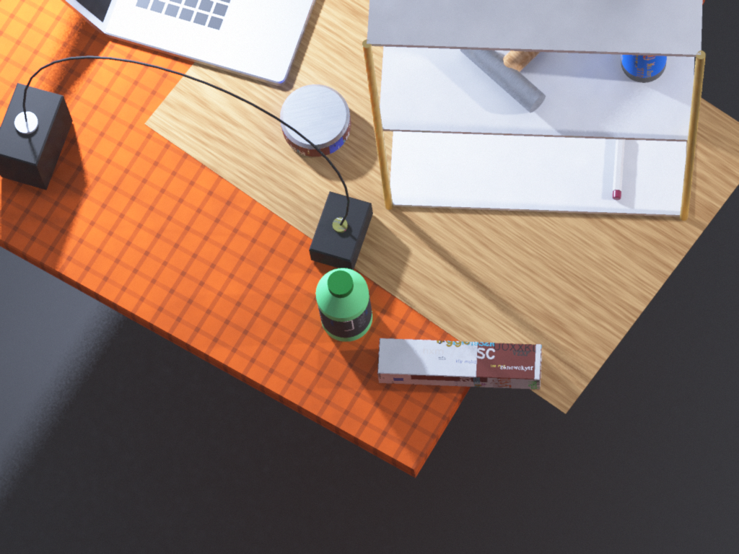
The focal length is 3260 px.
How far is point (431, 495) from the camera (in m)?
4.588
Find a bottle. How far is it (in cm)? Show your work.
Location: (344, 304)
Endpoints: (319, 310), (369, 299)
Span in the image = √((369 − 319)² + (310 − 299)²) = 51 px
Actual span ≈ 6.0 cm
Distance = focal length × actual span ÷ span in the image = 3260 × 6.0 ÷ 51 = 383.5 cm
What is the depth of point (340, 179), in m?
3.792
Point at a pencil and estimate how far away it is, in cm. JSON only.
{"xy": [618, 169], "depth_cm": 393.8}
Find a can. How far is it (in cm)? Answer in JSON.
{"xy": [316, 120], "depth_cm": 396.0}
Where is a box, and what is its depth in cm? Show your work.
Location: (460, 363)
Endpoints: (378, 360), (541, 367)
Span in the image = √((541 − 378)² + (367 − 360)²) = 163 px
Actual span ≈ 19.1 cm
Distance = focal length × actual span ÷ span in the image = 3260 × 19.1 ÷ 163 = 382.0 cm
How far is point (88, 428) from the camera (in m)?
4.648
